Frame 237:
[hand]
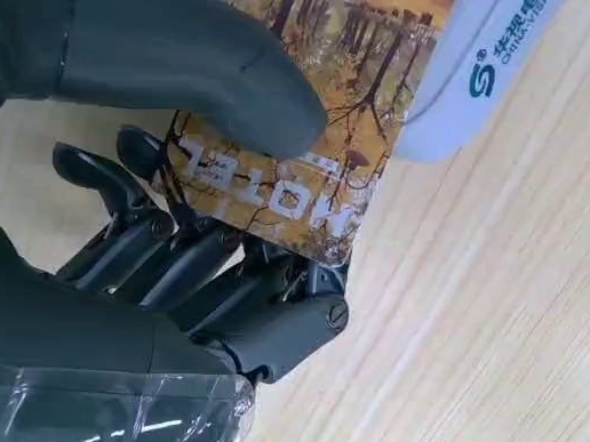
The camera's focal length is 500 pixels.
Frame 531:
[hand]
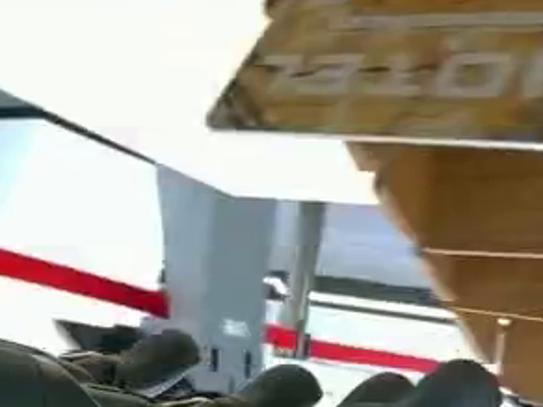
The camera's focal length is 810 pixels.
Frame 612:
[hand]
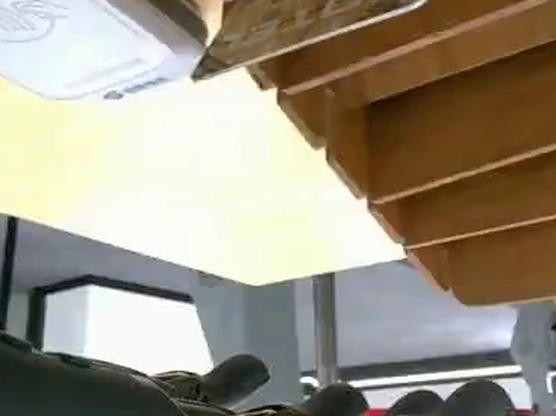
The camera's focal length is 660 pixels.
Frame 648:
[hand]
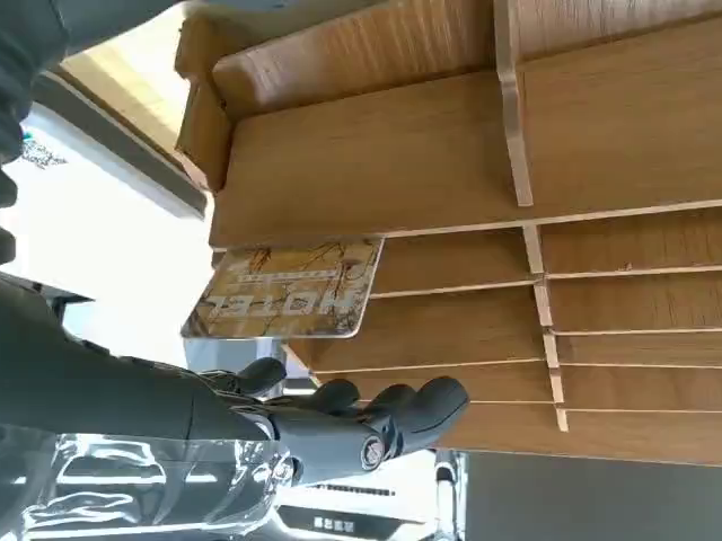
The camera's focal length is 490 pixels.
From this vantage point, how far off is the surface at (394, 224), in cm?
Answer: Estimated at 13.6 centimeters.
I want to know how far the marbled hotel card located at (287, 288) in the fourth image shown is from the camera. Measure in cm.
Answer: I'd say 13.5 centimeters.
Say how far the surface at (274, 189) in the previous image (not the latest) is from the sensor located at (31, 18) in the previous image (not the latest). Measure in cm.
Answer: 25.9 centimeters or so.
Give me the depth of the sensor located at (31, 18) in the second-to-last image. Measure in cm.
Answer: It's 25.8 centimeters away.
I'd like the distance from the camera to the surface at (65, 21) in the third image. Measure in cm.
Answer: It's about 26.1 centimeters away.
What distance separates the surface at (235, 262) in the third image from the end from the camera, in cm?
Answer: 154.5 centimeters, roughly.
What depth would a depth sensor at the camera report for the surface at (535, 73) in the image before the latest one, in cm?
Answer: Its depth is about 18.5 centimeters.
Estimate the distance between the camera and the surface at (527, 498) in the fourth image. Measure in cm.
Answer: Roughly 30.7 centimeters from the viewpoint.
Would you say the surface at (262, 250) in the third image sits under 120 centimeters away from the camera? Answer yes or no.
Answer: yes
